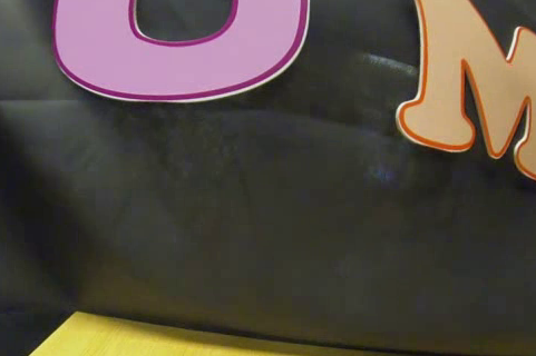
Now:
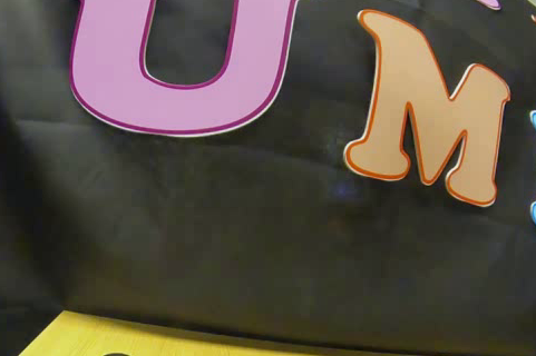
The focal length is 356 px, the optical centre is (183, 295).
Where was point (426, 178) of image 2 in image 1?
[493, 150]
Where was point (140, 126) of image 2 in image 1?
[139, 93]
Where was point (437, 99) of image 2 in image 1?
[493, 59]
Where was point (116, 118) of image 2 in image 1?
[109, 87]
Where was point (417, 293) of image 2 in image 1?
[480, 288]
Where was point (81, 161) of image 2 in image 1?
[75, 142]
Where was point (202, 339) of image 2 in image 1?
[230, 344]
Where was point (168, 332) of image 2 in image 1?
[193, 336]
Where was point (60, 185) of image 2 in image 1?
[54, 170]
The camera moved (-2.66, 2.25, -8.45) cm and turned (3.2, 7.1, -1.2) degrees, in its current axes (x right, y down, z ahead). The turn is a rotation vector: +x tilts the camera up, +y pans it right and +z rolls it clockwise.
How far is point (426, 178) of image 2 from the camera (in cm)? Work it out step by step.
Match in image 1: (493, 150)
Lens distortion: too large to triangulate
Estimated depth ≈ 39.3 cm
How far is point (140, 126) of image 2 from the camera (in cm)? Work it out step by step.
Match in image 1: (139, 93)
Lens distortion: too large to triangulate
Estimated depth ≈ 40.5 cm
